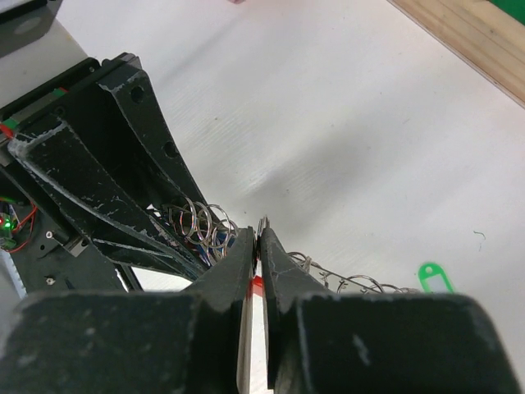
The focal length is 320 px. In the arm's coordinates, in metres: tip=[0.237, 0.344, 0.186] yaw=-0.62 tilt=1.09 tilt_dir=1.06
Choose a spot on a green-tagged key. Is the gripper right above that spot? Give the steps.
Green-tagged key: pixel (435, 281)
Spot straight below the gripper: (297, 247)
Error right in the picture ≈ 0.121 m
Error up in the picture ≈ -0.032 m
Picture right, in the arm's axes = (cos(yaw), sin(yaw)) = (cos(-0.62), sin(-0.62)) = (0.814, -0.581)
Picture up, in the arm's axes = (-sin(yaw), cos(yaw)) = (0.581, 0.814)
Move = error right × picture right + error up × picture up = 0.121 × (0.814, -0.581) + (-0.032) × (0.581, 0.814) = (0.080, -0.096) m
Target = tip + move = (0.237, 0.344) + (0.080, -0.096) = (0.317, 0.248) m
Length of the move = √(0.080² + (-0.096)²) = 0.125 m
Lined up (within 0.02 m)? 0.125 ≥ 0.02, so no
